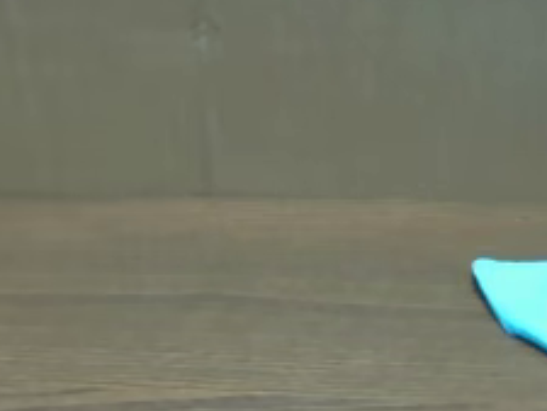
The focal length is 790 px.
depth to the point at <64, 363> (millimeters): 437
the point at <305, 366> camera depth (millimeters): 432
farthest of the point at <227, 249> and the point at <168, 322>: point at <227, 249>
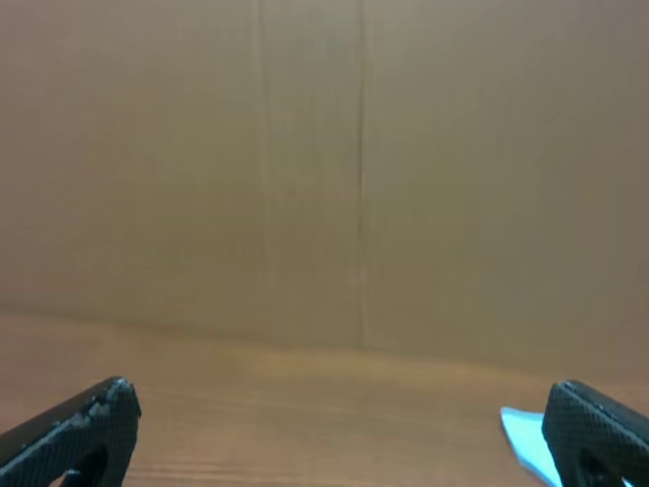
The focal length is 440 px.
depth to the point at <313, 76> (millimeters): 579
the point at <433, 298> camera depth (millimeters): 634
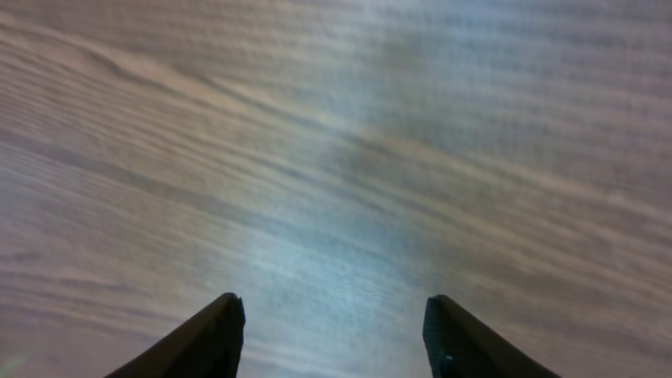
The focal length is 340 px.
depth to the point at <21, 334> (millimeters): 286
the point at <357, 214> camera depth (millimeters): 198
